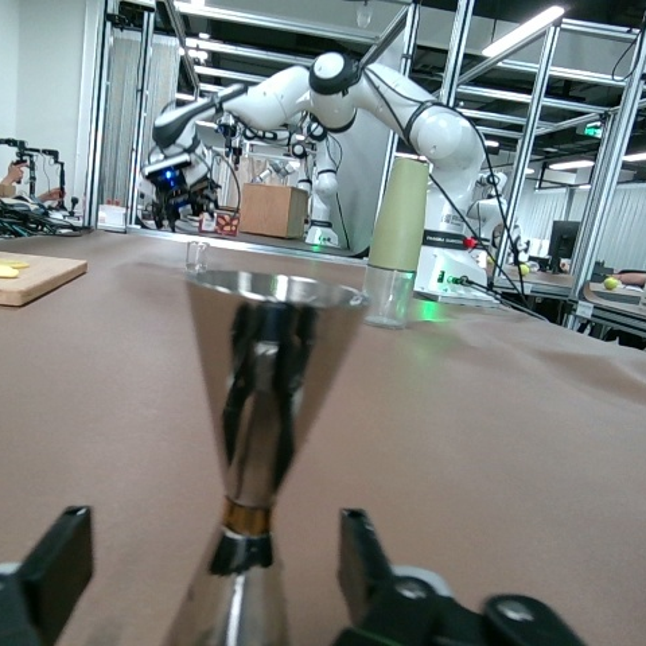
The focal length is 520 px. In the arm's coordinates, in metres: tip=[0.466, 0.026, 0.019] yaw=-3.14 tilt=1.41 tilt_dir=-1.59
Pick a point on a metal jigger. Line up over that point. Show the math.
Metal jigger: pixel (265, 404)
Spot straight below the gripper: (216, 525)
Offset right in the image ≈ 0.008 m
Offset up in the image ≈ -0.035 m, ignoring height (the point only appears above the landing spot because of the viewpoint)
Image right, in the arm's axes = (cos(yaw), sin(yaw)) = (cos(-3.14), sin(-3.14)) = (-1.000, -0.002)
Image up, in the arm's axes = (-sin(yaw), cos(yaw)) = (0.002, -1.000)
Move = offset right × image right + offset up × image up = 0.008 × (-1.000, -0.002) + (-0.035) × (0.002, -1.000) = (-0.008, 0.035) m
Target = tip + move = (0.466, 0.026) + (-0.008, 0.035) = (0.458, 0.061) m
Distance to move = √((-0.008)² + 0.035²) = 0.036 m
Lined up before moving (within 0.02 m)? 0.036 ≥ 0.02, so no
